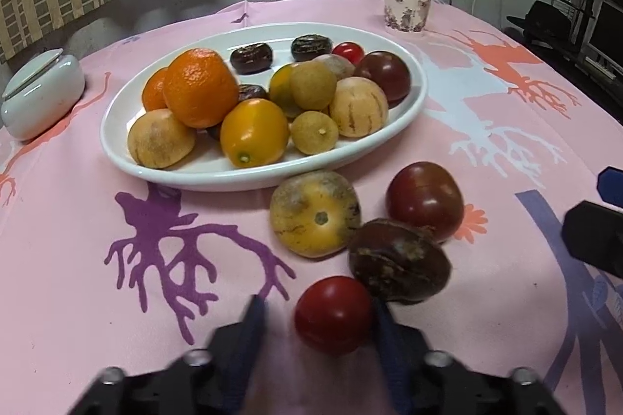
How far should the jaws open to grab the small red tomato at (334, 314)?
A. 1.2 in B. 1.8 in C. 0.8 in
A
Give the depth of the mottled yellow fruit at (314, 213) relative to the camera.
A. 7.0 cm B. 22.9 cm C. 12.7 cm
C
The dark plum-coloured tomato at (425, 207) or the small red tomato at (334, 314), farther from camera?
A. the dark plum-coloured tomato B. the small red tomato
A
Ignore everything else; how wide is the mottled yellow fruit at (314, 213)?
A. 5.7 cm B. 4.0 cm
B
